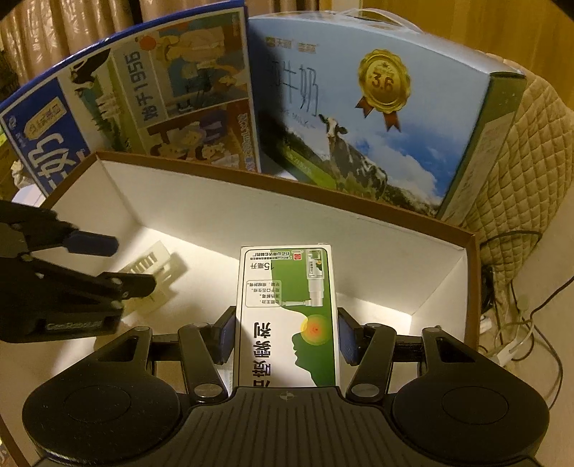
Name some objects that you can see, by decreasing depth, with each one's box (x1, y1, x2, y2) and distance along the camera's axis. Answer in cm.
white plastic part: [480, 315, 493, 334]; 45.5 cm
white plastic part: [119, 241, 174, 317]; 24.0 cm
blue milk carton box: [0, 0, 259, 194]; 20.7 cm
white open box: [0, 153, 480, 467]; 17.5 cm
blue milk carton box: [249, 10, 526, 225]; 17.3 cm

